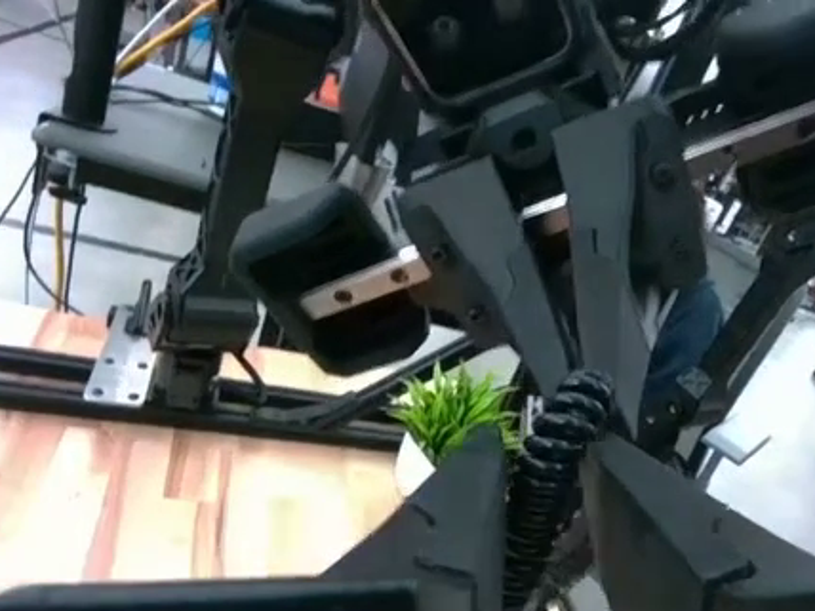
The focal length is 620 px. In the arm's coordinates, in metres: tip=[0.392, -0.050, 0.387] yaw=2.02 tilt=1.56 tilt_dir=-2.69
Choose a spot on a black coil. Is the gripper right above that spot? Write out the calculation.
Black coil: at (566, 427)
Where the gripper would land: (555, 455)
Offset right in the picture ≈ -0.001 m
Offset up in the picture ≈ -0.004 m
Picture right, in the arm's axes = (cos(yaw), sin(yaw)) = (cos(2.02), sin(2.02)) = (-0.434, 0.901)
Picture up, in the arm's axes = (-sin(yaw), cos(yaw)) = (-0.901, -0.434)
Move = offset right × picture right + offset up × picture up = -0.001 × (-0.434, 0.901) + (-0.004) × (-0.901, -0.434) = (0.004, 0.001) m
Goal = tip + move = (0.392, -0.050) + (0.004, 0.001) = (0.396, -0.049) m
Distance to move = √(0.004² + 0.001²) = 0.004 m
Lined up (within 0.02 m)? 0.004 < 0.02, so yes
